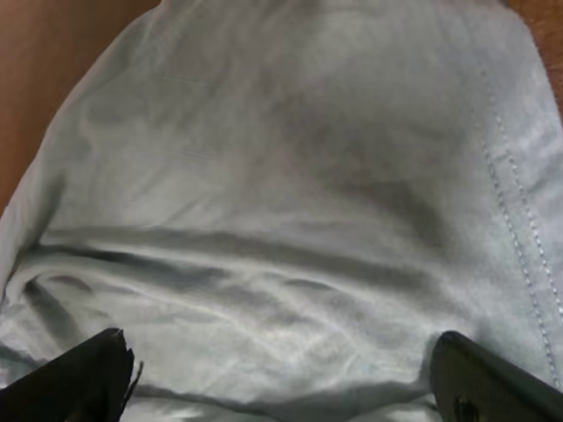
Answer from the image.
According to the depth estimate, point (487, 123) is 121 millimetres from the camera.
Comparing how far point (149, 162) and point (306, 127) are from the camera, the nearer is point (306, 127).
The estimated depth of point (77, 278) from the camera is 253 millimetres.
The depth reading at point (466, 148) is 125 millimetres.
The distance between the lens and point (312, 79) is 148 millimetres.
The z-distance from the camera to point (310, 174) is 155 millimetres.
